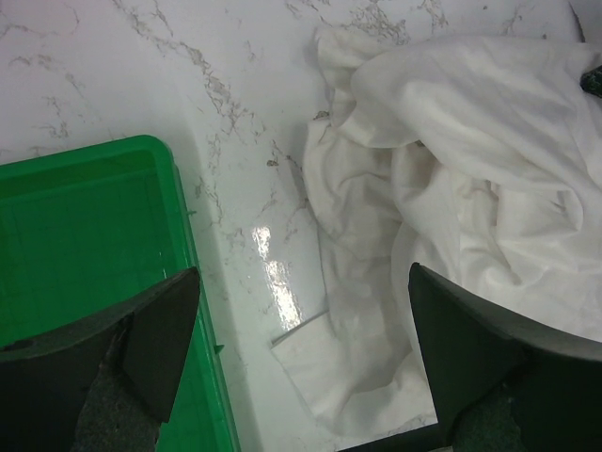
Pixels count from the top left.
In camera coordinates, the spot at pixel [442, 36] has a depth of 13 in.
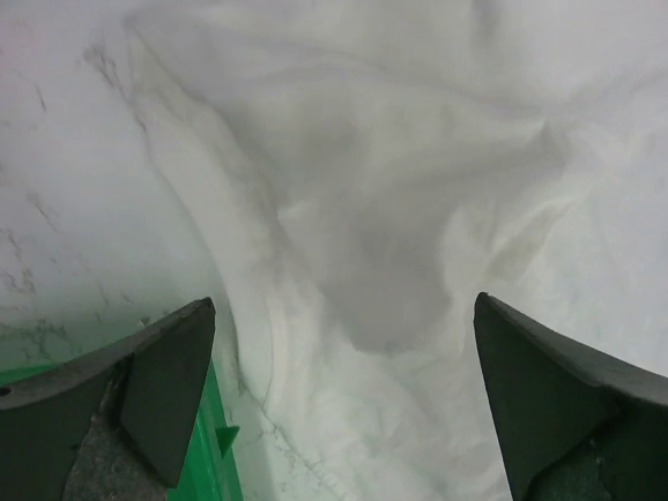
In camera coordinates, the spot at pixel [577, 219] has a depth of 9 in.
